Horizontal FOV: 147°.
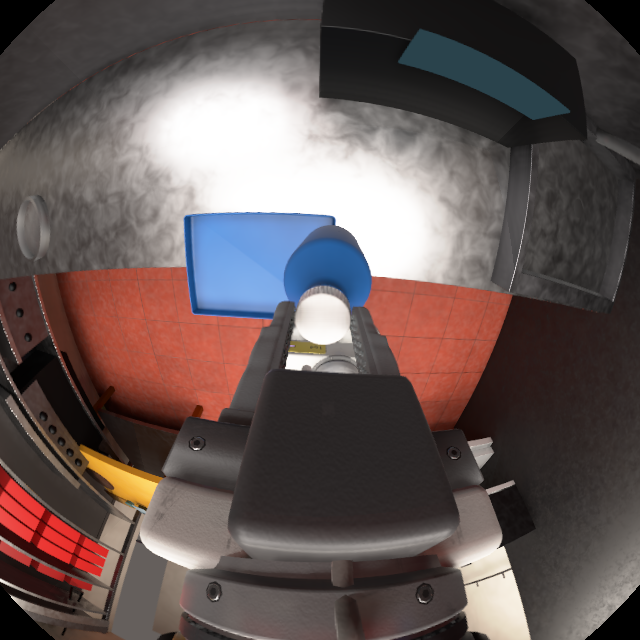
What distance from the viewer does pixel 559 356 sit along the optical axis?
106.5 centimetres

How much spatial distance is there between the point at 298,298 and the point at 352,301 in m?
0.05

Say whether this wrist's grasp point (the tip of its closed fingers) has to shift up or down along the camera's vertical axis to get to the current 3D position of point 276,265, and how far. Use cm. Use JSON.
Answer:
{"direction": "up", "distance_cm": 12.8}

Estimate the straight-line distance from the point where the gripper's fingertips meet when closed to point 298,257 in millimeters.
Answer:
72

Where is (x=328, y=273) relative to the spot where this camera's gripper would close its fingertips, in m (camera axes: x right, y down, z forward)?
(0.005, -0.033, 0.025)

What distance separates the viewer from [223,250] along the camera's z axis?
1.865 feet

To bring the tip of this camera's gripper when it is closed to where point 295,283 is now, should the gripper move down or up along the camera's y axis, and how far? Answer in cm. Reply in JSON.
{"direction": "up", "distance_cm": 2.8}

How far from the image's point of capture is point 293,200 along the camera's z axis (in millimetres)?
524

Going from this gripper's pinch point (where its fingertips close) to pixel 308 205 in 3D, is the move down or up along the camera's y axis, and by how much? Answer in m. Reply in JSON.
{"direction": "up", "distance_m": 0.258}

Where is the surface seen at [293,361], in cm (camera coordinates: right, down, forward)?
(-7.0, 11.0, 65.4)

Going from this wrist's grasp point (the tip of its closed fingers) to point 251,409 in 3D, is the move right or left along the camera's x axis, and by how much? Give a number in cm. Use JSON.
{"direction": "left", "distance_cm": 2.5}

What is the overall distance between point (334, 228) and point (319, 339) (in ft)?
0.58

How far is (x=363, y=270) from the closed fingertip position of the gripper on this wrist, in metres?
0.07

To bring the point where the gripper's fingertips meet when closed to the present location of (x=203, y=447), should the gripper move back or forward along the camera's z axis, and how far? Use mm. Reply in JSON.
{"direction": "back", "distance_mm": 117}

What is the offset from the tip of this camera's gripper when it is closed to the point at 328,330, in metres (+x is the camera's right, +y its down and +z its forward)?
(0.004, 0.010, -0.001)

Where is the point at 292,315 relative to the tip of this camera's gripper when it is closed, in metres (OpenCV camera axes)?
(-0.019, 0.001, -0.018)

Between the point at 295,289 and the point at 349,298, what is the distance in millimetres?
47

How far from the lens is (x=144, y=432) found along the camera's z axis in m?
1.75

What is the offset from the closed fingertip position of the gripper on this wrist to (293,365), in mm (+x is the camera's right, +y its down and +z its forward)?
(-73, 125, 491)

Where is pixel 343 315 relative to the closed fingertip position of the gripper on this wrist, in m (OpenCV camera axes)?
(0.013, 0.000, -0.007)
